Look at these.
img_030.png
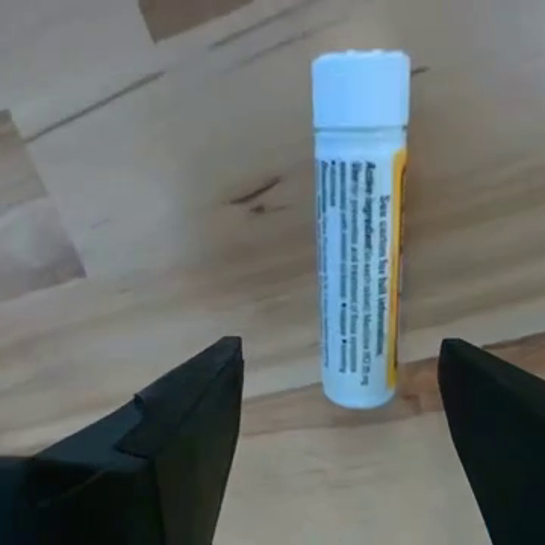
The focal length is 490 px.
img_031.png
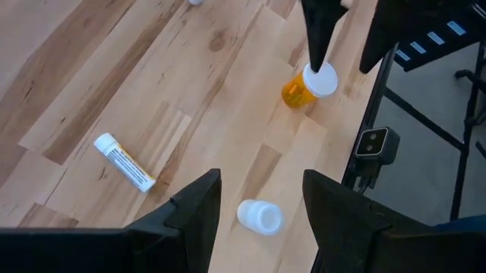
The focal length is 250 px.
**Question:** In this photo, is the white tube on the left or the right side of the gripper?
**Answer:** left

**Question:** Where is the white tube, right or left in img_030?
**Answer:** right

